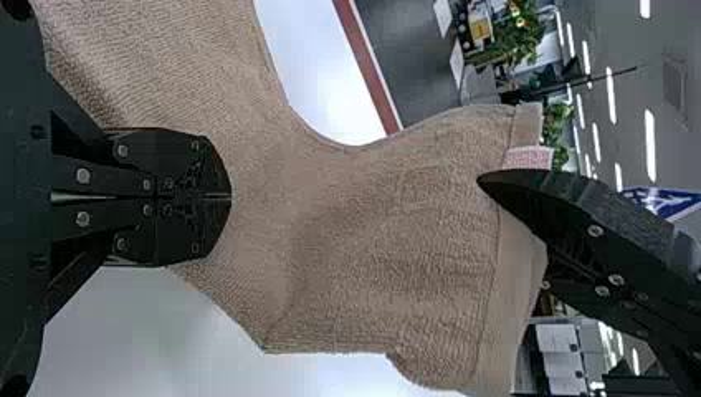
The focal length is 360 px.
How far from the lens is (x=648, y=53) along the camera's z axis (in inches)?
198.21

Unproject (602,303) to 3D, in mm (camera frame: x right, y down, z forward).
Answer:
(113, 48, 159)

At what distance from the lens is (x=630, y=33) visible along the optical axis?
5548mm

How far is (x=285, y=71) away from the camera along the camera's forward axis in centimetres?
33.4

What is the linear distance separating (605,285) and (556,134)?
12.071 metres

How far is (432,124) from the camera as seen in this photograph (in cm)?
22.0

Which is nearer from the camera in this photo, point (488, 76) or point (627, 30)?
point (627, 30)

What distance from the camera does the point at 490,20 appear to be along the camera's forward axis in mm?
7876

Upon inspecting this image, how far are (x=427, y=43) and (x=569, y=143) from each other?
25.032ft

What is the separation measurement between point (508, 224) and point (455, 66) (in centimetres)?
735.9

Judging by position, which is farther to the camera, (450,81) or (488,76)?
(488,76)

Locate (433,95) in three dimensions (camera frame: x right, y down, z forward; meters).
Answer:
(1.102, -1.348, 4.732)

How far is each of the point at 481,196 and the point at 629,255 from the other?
62 mm

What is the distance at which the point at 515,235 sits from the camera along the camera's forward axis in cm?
16.4

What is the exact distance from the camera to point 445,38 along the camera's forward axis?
6395mm

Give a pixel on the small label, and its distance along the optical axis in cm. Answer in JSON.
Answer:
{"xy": [528, 157], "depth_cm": 18.3}

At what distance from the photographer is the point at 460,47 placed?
7.985m

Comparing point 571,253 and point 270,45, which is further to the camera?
point 270,45
